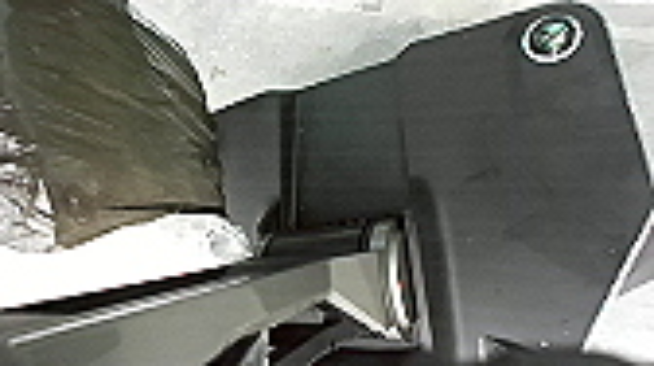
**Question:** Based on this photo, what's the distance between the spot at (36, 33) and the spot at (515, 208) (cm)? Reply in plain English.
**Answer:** It's about 46.1 cm.

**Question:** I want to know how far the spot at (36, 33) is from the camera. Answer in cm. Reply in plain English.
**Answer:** The camera is 26.4 cm from the spot at (36, 33).

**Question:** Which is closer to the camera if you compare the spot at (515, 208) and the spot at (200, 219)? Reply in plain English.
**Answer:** The spot at (200, 219) is the nearer one.

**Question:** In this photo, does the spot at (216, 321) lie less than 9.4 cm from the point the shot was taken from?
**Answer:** No.

